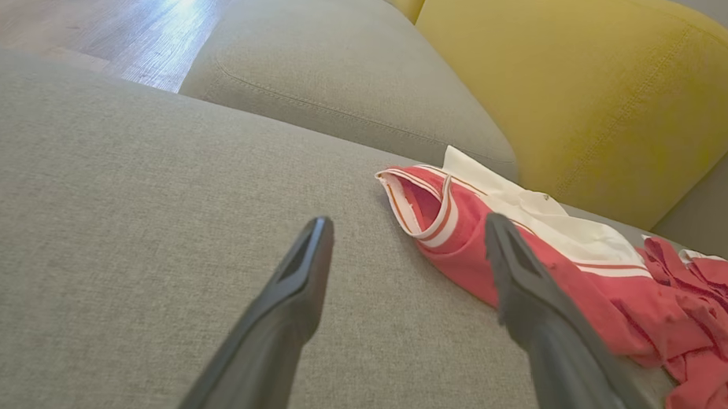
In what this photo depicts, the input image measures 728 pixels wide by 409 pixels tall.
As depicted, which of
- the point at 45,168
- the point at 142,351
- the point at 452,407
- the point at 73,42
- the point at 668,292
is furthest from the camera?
the point at 73,42

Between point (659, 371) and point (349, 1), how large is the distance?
3.472 feet

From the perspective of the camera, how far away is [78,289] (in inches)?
6.99

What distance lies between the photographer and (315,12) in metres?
0.790

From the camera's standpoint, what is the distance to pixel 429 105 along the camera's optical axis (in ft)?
2.063

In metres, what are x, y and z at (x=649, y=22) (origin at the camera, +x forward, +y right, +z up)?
(0.548, 0.454, 0.292)

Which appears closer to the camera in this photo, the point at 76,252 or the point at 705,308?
the point at 76,252

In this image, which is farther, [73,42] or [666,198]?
[73,42]

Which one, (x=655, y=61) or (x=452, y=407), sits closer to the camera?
(x=452, y=407)

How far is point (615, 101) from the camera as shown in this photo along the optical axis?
0.566 meters

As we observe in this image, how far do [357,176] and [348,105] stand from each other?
0.815 ft

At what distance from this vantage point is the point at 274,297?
8.0 centimetres

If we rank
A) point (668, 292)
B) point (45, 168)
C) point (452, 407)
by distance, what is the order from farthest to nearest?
point (668, 292)
point (45, 168)
point (452, 407)

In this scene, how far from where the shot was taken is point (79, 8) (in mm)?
1232

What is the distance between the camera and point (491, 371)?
0.703 ft

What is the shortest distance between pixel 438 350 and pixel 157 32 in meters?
1.460

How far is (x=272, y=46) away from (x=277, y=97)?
0.106 metres

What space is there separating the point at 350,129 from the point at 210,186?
12.52 inches

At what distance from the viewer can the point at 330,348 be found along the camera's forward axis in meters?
0.195

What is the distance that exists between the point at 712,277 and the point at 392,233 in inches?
15.48

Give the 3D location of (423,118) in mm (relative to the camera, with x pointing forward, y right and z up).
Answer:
(602, 95, 137)

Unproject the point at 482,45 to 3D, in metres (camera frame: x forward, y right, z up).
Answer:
(0.963, 0.310, 0.417)

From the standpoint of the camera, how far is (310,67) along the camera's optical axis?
1.864 ft
